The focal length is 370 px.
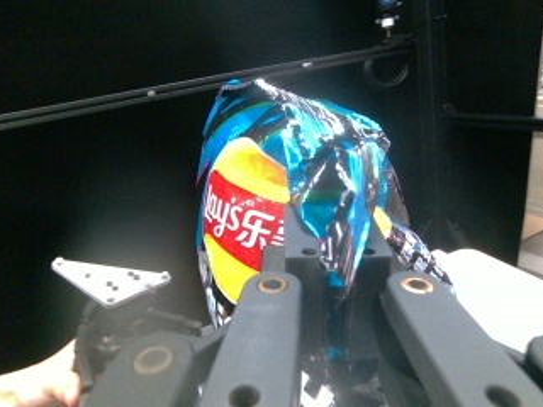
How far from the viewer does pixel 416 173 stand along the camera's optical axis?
1578 millimetres

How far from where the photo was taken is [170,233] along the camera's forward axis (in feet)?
4.273

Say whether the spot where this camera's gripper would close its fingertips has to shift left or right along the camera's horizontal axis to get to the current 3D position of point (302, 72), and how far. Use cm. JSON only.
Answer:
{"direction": "right", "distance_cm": 9.9}

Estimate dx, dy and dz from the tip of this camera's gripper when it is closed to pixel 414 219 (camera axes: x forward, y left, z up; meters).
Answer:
(1.541, -0.642, -0.067)

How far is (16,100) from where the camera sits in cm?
107.4

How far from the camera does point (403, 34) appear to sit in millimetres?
1394

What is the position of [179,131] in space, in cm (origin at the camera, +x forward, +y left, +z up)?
(124.1, 30.5, 24.0)

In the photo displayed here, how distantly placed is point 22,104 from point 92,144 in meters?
0.205

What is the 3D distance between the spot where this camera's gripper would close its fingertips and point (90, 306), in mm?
264

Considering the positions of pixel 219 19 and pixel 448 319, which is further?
pixel 219 19

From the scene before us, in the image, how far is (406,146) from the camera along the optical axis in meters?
1.540

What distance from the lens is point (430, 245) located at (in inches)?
63.57

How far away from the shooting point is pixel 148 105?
1190 millimetres

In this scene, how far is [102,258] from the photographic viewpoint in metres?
1.243

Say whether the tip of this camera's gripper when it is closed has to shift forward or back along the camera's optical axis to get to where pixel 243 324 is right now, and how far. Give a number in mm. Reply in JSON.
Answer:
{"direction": "back", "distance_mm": 52}

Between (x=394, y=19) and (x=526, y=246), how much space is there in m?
1.267

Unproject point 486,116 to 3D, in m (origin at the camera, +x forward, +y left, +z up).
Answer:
(1.226, -0.739, 0.301)

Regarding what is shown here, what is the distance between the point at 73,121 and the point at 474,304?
3.753ft

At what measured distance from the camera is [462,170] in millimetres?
1399

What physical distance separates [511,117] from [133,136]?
3.975 feet

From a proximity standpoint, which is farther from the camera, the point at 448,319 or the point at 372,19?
the point at 372,19

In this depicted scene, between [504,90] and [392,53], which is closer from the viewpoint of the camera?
[504,90]

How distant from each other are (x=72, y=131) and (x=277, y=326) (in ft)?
4.105

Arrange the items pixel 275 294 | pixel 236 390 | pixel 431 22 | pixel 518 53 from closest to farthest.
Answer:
pixel 236 390 → pixel 275 294 → pixel 518 53 → pixel 431 22

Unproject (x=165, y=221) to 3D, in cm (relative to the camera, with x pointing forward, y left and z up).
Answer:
(128.8, 36.3, -6.1)

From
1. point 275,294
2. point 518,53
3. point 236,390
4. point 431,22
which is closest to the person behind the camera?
point 236,390

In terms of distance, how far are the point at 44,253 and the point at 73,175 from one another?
0.264 meters
